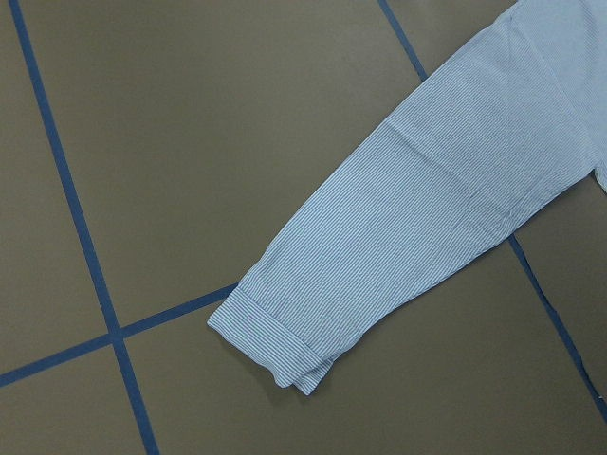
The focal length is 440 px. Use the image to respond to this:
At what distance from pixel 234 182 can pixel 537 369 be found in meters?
0.350

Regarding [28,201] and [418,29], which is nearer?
[28,201]

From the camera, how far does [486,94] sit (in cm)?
51.2

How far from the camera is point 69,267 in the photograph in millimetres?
406

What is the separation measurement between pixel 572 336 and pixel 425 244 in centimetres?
17.4

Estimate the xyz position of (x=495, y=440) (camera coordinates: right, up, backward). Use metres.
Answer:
(0.177, -0.194, -0.406)

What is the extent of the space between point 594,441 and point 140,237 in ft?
1.552

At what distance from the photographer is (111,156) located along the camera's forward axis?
1.446 feet

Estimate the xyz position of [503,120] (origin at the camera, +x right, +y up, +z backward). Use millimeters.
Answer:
(228, 125, -504)

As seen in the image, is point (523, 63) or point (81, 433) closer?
point (81, 433)

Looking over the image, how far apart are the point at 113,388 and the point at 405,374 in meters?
0.263

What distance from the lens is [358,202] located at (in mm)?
452

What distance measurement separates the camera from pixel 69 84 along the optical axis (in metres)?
0.458

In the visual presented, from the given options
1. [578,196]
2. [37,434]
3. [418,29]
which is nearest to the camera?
[37,434]

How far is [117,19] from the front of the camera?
486mm

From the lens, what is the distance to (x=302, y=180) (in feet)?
1.504

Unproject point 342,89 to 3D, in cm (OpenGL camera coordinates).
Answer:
(4.4, 15.8, -49.5)

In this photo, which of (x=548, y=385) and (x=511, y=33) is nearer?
(x=548, y=385)

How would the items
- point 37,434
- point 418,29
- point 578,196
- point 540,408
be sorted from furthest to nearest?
point 418,29
point 578,196
point 540,408
point 37,434

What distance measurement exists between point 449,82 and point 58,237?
0.444 m

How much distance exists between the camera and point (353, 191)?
0.455 metres

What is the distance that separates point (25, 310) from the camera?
0.392m

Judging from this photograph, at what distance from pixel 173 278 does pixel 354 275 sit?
173 mm
